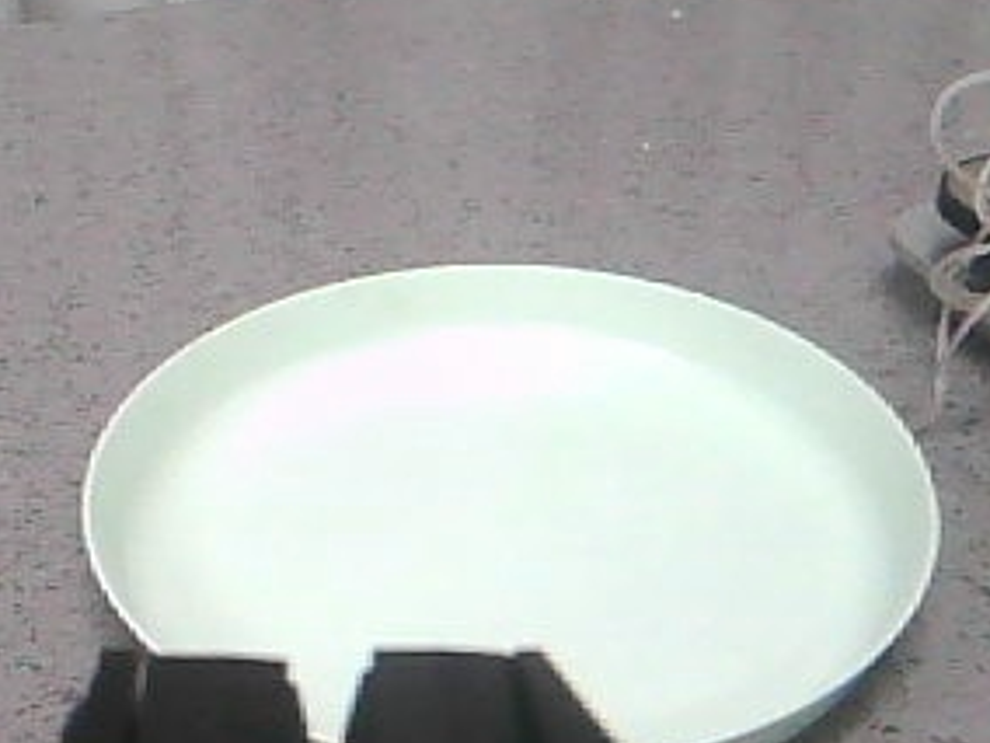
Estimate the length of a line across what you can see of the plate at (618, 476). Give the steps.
Physical size ≈ 17.8 cm
Edges: (84, 503), (934, 538)
Size in pixels = √((934 − 84)² + (538 − 503)²) = 851 px
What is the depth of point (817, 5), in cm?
66.6
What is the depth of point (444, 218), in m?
0.525
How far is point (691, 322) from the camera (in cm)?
43.1
